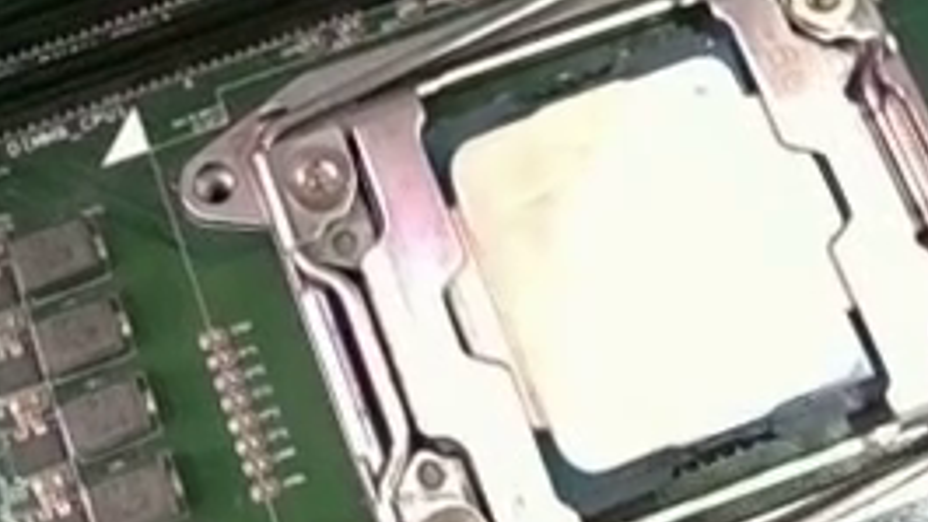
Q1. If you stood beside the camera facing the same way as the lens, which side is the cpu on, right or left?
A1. right

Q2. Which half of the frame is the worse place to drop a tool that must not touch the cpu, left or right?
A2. right

